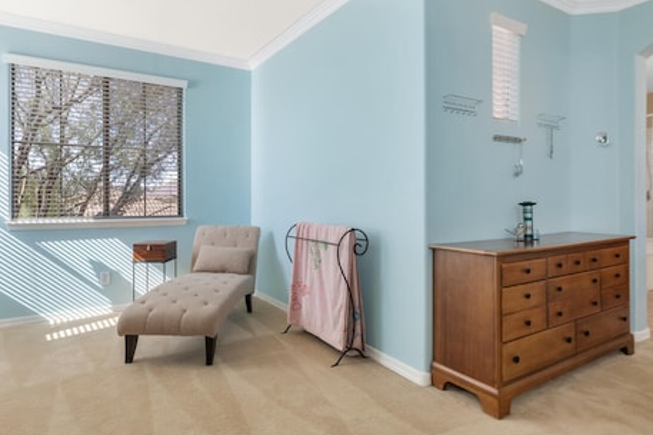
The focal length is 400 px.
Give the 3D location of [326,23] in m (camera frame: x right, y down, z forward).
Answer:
(0.00, -1.69, 3.41)

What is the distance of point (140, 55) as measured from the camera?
4.17m

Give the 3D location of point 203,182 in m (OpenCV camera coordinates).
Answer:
(-1.41, -0.41, 4.59)

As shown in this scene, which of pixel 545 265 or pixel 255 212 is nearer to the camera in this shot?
pixel 545 265

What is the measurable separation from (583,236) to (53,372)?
3808 mm

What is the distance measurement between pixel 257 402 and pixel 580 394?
6.17 feet

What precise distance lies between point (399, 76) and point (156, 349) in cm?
268

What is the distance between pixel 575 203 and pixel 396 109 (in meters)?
1.86

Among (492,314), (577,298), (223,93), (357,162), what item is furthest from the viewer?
(223,93)

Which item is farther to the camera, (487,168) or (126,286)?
(126,286)

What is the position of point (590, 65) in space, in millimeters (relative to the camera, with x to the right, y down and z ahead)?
(2217, -1280, 3285)

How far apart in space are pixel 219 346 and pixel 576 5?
4058 mm

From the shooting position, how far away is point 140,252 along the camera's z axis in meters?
3.84

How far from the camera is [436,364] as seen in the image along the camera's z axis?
2496 millimetres

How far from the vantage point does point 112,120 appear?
13.2 ft

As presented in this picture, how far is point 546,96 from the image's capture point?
10.4ft

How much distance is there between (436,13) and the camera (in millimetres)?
2486

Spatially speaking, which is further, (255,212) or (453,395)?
(255,212)

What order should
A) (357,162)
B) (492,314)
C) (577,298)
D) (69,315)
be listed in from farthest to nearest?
(69,315)
(357,162)
(577,298)
(492,314)

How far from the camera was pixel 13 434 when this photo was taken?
2.00m

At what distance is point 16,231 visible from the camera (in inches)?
144

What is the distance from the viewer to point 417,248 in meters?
2.53

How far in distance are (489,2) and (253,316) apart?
130 inches
